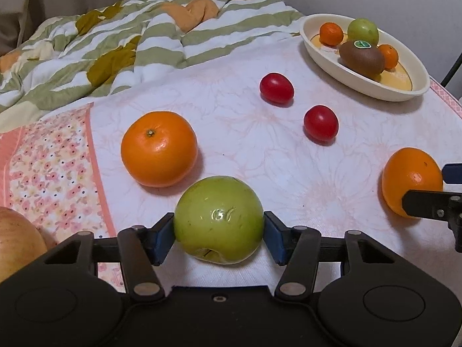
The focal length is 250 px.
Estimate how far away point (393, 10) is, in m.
0.57
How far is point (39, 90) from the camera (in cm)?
54.6
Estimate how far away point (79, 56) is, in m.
0.66
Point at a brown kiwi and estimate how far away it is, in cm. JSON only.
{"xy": [361, 56], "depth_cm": 24.2}
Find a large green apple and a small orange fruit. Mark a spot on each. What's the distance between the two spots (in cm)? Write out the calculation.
Large green apple: pixel (219, 217), depth ≈ 12.4 cm
Small orange fruit: pixel (160, 143), depth ≈ 16.5 cm
Offset across the image ≈ 5.7 cm
Depth offset = 16.5 - 12.4 = 4.1 cm
Total distance = sqrt(offset across the image^2 + depth offset^2) = sqrt(5.7^2 + 4.1^2) = 7.0 cm
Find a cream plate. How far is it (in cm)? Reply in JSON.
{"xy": [325, 56], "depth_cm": 23.9}
